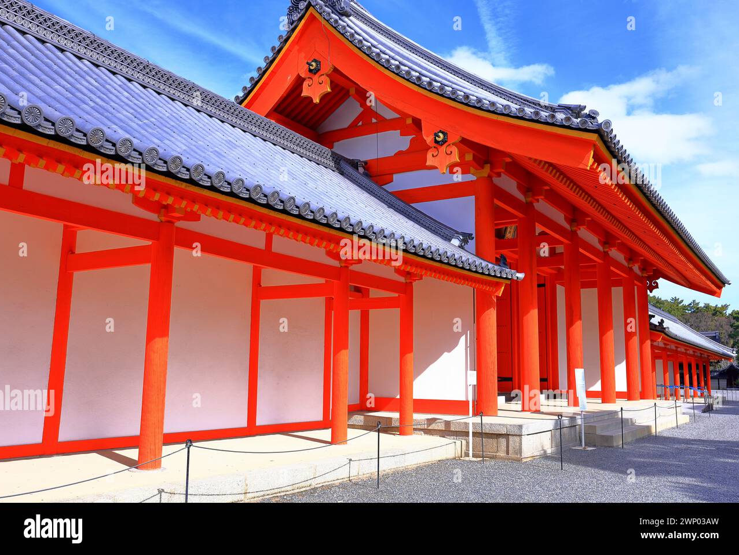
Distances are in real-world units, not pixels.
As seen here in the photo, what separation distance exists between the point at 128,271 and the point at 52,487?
3141 mm

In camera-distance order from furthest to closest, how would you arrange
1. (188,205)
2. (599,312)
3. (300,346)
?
1. (599,312)
2. (300,346)
3. (188,205)

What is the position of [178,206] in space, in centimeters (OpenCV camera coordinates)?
(-189, -70, 584)

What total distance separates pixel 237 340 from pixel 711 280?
599 inches

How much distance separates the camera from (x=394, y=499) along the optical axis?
261 inches

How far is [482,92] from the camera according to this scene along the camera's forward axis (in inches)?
437

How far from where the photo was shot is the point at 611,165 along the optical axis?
8888 millimetres

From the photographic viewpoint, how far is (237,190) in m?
5.78

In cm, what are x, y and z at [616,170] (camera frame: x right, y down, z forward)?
(374, -162, 894)

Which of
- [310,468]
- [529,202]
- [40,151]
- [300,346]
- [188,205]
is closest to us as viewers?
[40,151]

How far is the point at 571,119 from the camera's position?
829 cm

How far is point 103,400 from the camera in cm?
720

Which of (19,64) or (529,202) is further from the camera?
(529,202)

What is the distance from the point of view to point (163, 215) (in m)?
6.00

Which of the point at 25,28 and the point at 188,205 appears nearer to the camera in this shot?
the point at 188,205

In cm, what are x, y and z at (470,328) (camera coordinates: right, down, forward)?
(191, 96, 1114)

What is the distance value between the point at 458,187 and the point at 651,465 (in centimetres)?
593

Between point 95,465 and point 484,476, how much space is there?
4.91 meters

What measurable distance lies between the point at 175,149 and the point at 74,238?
181cm

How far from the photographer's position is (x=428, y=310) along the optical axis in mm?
11637

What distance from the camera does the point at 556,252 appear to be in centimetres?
1737

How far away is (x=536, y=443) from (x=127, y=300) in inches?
260

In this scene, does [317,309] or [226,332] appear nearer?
[226,332]
